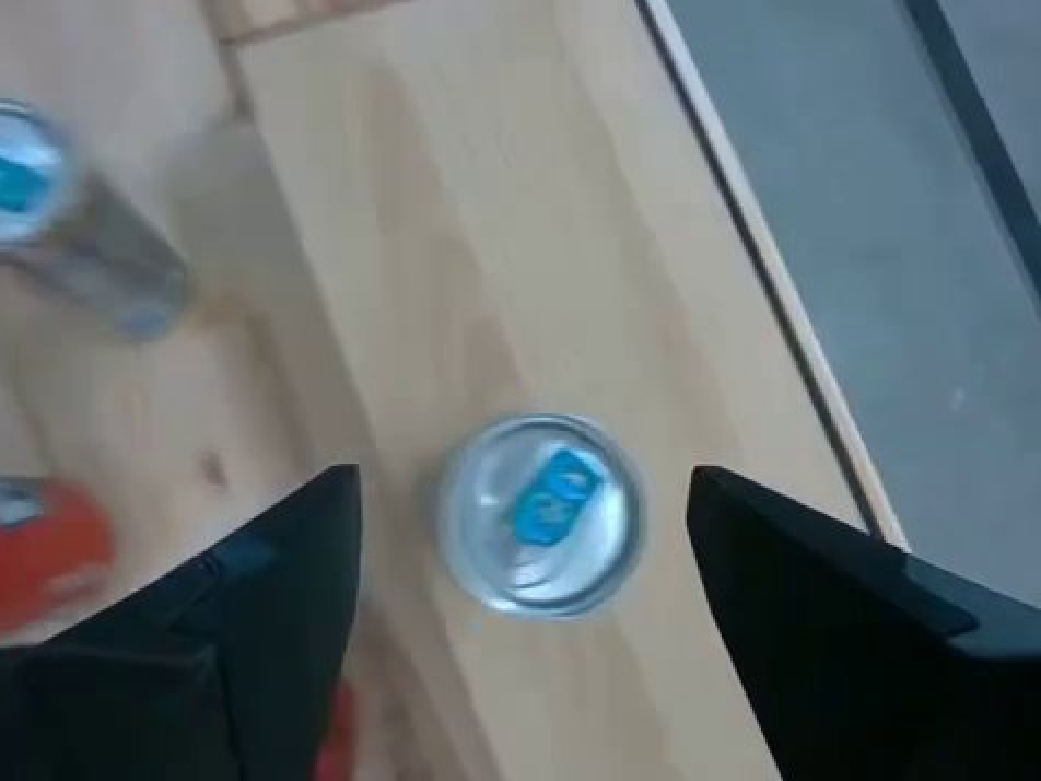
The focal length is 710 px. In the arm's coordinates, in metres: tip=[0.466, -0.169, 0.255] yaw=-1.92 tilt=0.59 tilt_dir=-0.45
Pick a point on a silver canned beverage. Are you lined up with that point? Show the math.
Silver canned beverage: pixel (543, 515)
Spot straight below the gripper: (500, 520)
Error right in the picture ≈ 0.010 m
Error up in the picture ≈ 0.001 m
Picture right, in the arm's axes = (cos(yaw), sin(yaw)) = (cos(-1.92), sin(-1.92)) = (-0.342, -0.940)
Picture up, in the arm's axes = (-sin(yaw), cos(yaw)) = (0.940, -0.342)
Move = error right × picture right + error up × picture up = 0.010 × (-0.342, -0.940) + 0.001 × (0.940, -0.342) = (-0.002, -0.010) m
Target = tip + move = (0.466, -0.169) + (-0.002, -0.010) = (0.464, -0.179) m
Distance to move = √((-0.002)² + (-0.010)²) = 0.010 m
Lined up (within 0.02 m)? 0.010 < 0.02, so yes
